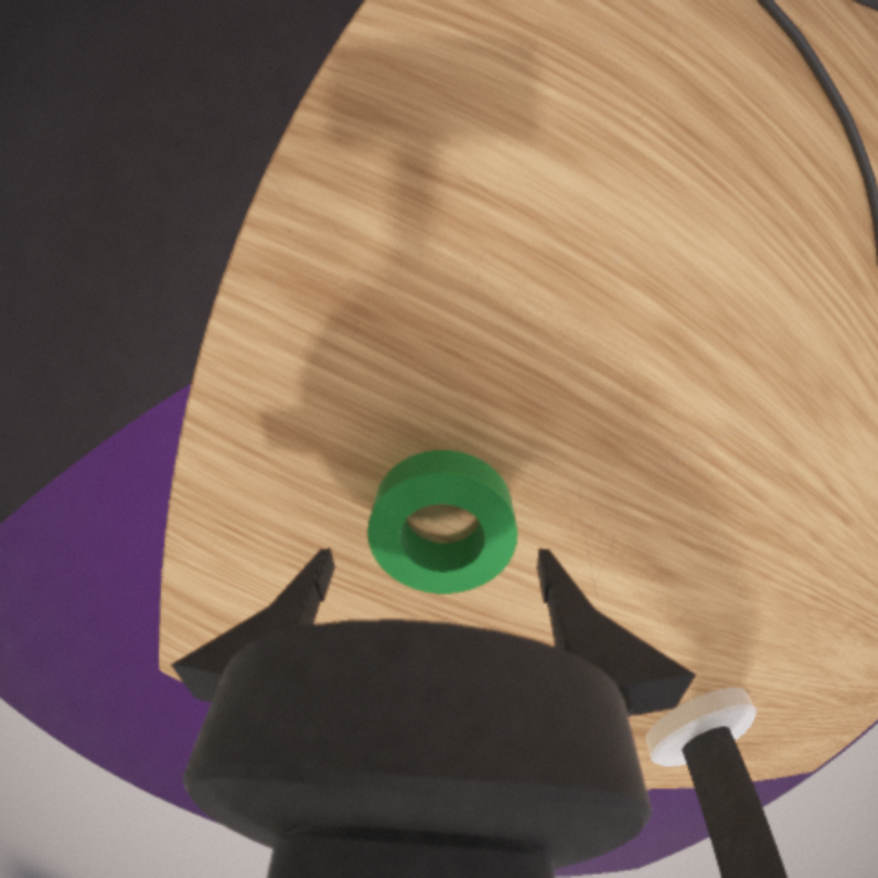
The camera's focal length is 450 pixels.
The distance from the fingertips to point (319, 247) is 11 cm.
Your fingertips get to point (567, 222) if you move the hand 4 cm right, 10 cm up and 5 cm forward.
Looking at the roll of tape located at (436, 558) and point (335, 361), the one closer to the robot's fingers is the roll of tape located at (436, 558).
